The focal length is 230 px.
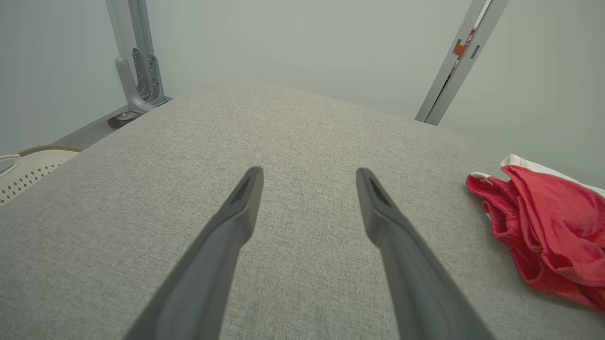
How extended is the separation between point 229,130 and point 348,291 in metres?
0.236

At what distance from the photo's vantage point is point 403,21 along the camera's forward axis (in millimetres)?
609

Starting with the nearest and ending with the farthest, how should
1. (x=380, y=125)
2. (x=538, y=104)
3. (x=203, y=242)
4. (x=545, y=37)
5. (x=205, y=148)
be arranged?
(x=203, y=242), (x=205, y=148), (x=380, y=125), (x=545, y=37), (x=538, y=104)

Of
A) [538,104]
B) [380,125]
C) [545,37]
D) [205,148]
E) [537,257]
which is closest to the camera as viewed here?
[537,257]

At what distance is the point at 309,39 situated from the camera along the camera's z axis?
69.3cm

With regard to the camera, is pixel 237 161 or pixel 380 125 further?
pixel 380 125

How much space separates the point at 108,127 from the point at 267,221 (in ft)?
2.993

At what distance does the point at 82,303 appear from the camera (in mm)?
147

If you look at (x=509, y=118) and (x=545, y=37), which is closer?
(x=545, y=37)

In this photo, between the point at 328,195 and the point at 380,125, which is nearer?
the point at 328,195

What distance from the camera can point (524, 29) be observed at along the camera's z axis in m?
0.548

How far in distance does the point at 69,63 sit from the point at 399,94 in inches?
37.94

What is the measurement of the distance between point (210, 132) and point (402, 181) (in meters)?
0.251

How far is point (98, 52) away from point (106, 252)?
2.648ft

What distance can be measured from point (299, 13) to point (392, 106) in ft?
1.311

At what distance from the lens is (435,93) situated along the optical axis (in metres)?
0.688

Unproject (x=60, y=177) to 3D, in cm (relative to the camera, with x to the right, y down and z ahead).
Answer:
(-24.6, 1.6, 22.1)

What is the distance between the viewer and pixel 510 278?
0.649 ft

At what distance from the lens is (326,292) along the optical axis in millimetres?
173

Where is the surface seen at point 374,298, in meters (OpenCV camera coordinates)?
(0.055, 0.105, 0.175)

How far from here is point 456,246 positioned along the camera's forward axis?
0.215m

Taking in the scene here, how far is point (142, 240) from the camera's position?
18.2 centimetres

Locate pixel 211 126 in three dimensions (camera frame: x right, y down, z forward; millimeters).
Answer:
(-125, -47, 311)
